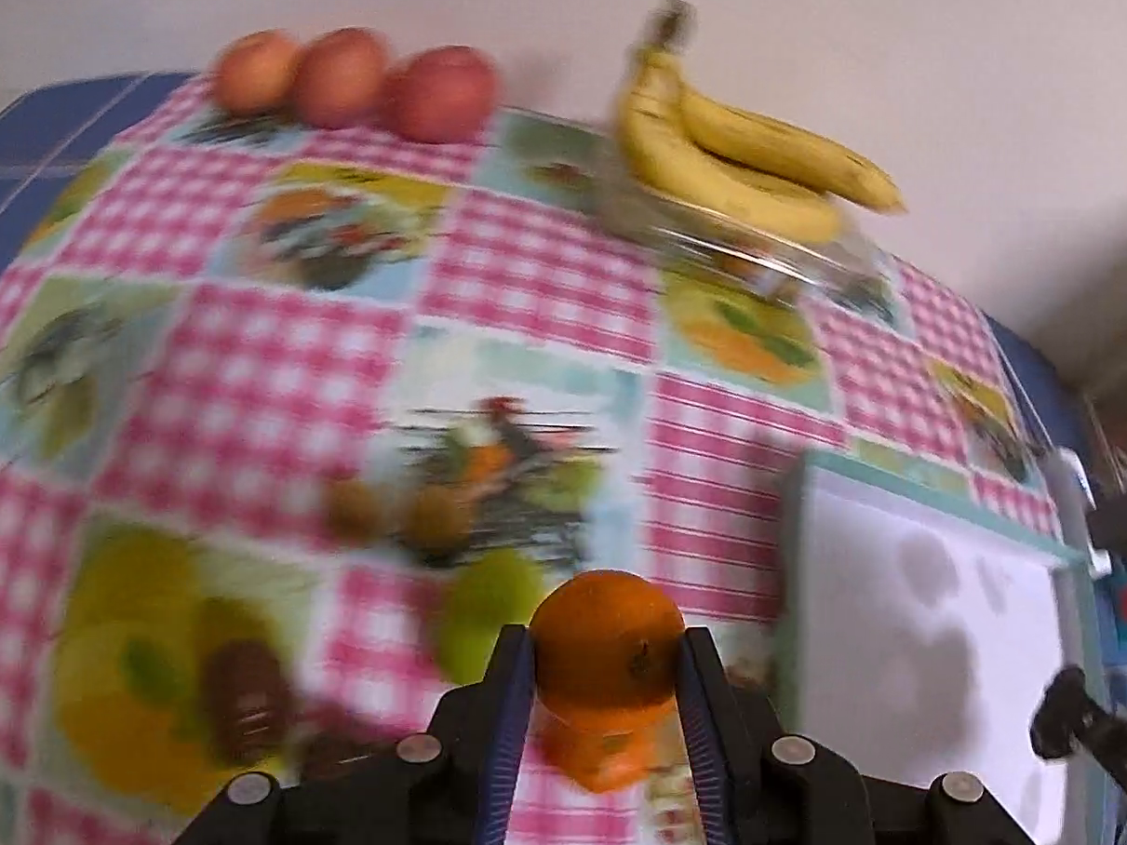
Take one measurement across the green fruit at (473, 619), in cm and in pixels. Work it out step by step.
True size ≈ 4.8 cm
Edge pixels: (438, 664), (525, 557)
Size in pixels = √((525 − 438)² + (664 − 557)²) = 138 px
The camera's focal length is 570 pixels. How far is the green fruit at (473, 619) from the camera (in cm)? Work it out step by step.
Distance = focal length × true size / size in pixels = 570 × 4.8 / 138 = 19.8 cm
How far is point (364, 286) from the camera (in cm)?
25.6
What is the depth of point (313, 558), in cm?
20.0
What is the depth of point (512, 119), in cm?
37.4
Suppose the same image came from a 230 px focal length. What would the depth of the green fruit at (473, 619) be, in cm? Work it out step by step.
Distance = focal length × true size / size in pixels = 230 × 4.8 / 138 = 8.0 cm
